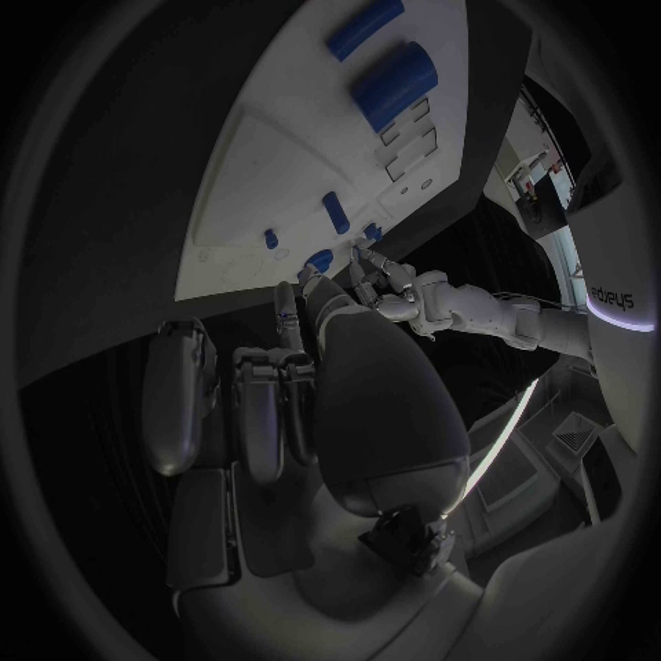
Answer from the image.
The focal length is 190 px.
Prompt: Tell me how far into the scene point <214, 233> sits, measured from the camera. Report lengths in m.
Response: Roughly 0.135 m from the viewpoint.

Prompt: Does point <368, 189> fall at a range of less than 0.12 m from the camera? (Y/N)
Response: N

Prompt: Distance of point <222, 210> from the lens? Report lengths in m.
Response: 0.121 m or so.

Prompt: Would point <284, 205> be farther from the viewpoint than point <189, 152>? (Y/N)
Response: Y

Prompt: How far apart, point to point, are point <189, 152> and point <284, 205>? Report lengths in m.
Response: About 0.093 m apart.

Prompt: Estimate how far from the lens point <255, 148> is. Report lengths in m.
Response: Close to 0.094 m.

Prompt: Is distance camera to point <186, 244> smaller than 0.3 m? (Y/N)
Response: Y

